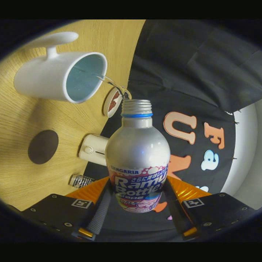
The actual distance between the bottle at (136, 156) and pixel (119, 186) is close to 46 mm.
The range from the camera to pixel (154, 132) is 106 mm.
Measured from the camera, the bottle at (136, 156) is 93 mm away.
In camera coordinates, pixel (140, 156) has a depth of 93 mm.
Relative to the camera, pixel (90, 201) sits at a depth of 75 mm.
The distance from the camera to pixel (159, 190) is 114 mm.
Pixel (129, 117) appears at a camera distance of 101 mm.
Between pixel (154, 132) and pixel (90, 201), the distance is 88 mm.
